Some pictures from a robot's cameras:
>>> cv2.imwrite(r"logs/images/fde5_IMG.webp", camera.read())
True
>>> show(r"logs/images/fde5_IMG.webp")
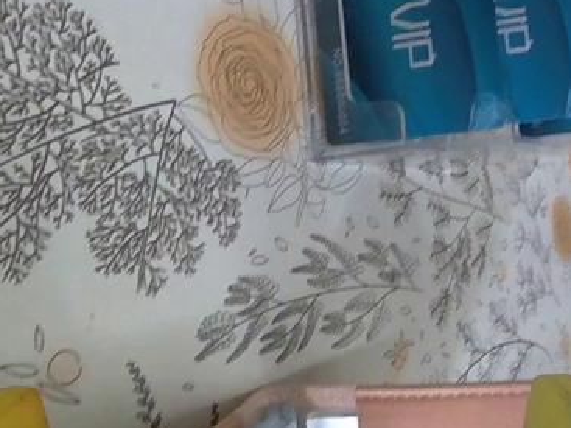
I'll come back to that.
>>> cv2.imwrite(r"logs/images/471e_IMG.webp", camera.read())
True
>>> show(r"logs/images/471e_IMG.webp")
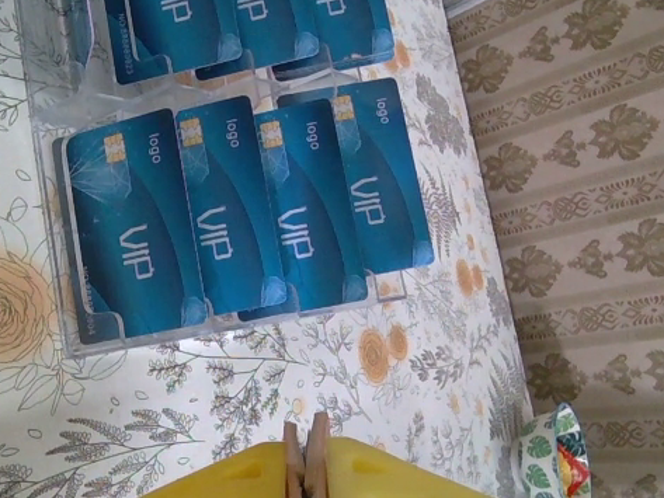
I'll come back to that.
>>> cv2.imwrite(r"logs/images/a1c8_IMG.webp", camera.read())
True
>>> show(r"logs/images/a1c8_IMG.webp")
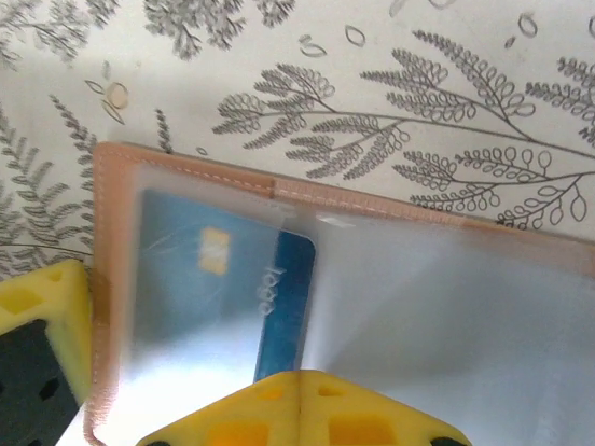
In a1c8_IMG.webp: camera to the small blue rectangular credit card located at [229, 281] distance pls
About 11.7 cm

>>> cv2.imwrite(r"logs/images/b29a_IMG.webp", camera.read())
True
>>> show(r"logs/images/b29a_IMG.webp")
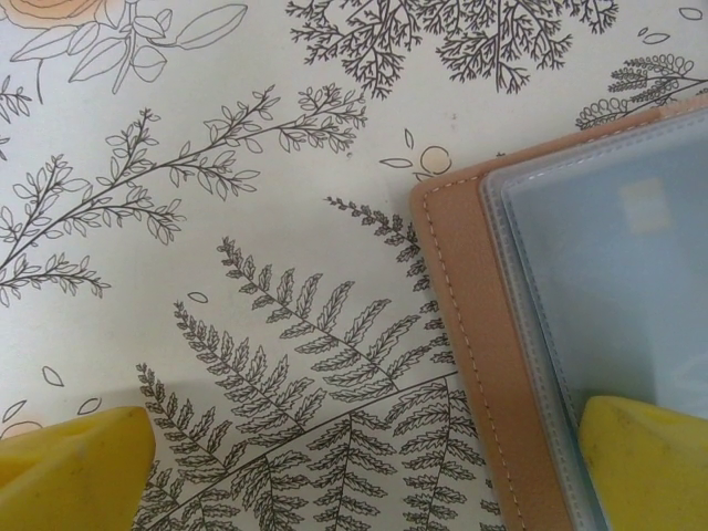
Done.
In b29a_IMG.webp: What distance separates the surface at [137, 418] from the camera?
About 8.9 cm

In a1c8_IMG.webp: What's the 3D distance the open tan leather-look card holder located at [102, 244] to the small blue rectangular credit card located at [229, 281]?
About 4.8 cm

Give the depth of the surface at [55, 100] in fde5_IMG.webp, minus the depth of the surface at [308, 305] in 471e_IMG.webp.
-9.2 cm

